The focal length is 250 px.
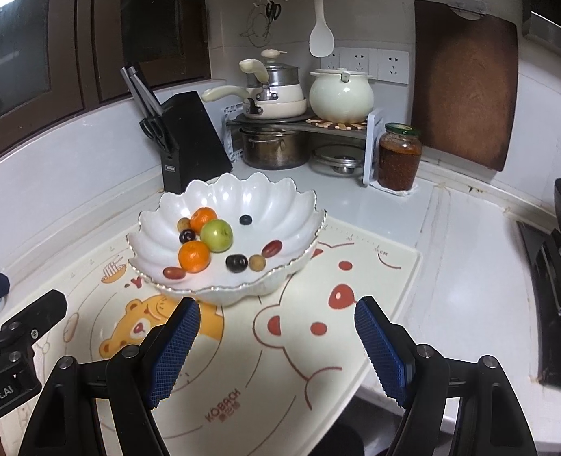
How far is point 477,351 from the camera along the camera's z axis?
0.206 m

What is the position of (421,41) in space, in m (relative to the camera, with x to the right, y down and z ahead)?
(0.334, -0.443, 0.399)

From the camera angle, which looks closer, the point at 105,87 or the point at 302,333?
the point at 302,333

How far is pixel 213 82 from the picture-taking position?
2.042ft

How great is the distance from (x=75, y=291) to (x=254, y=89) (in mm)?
590

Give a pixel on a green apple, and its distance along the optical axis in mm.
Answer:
(216, 235), 350 mm

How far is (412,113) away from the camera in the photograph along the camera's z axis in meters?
0.521

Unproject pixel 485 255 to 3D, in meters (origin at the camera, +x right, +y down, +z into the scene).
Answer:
(0.373, 0.048, 0.340)

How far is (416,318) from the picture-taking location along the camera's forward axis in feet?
0.868

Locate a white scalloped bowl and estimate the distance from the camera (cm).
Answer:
(273,204), 43.9 cm

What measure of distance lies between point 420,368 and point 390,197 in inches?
19.96

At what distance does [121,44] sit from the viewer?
1.327ft

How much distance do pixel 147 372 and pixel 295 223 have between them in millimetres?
347

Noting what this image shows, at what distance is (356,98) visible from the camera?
492 mm

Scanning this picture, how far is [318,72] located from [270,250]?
16.88 inches

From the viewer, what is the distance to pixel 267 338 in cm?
26.0

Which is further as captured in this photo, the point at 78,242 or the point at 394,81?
the point at 394,81

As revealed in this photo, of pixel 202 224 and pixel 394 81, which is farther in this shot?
pixel 394 81

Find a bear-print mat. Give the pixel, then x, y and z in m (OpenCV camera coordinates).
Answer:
[314,351], at (0.037, 0.132, 0.243)

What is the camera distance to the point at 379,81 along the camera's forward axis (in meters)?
0.546
